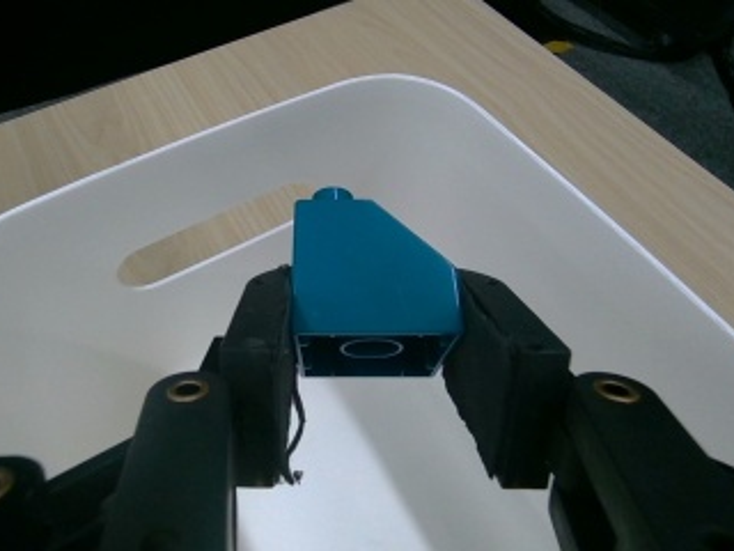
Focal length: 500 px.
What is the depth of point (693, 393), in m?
0.14
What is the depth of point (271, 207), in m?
0.33
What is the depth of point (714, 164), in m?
1.22
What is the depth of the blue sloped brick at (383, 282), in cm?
9.4
